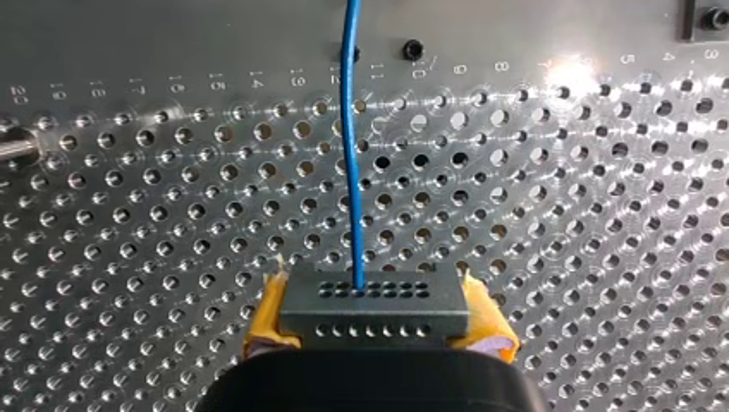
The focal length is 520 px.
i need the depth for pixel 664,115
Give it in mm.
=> It's about 259 mm away.
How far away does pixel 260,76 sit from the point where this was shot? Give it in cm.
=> It's 25.6 cm away.
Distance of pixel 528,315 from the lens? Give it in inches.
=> 11.4 in or so.
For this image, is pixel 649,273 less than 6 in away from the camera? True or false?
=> False.
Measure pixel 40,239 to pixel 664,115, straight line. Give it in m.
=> I get 0.333 m.
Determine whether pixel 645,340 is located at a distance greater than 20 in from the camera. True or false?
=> False.
